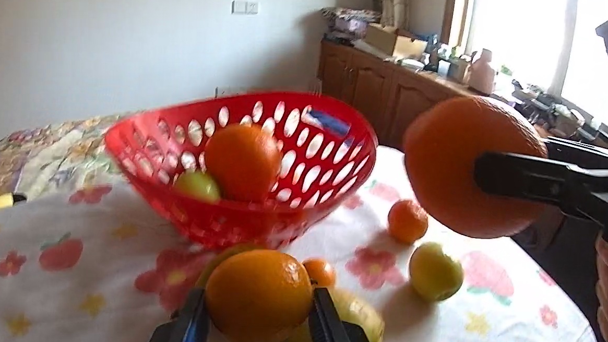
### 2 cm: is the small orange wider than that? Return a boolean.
true

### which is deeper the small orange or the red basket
the red basket

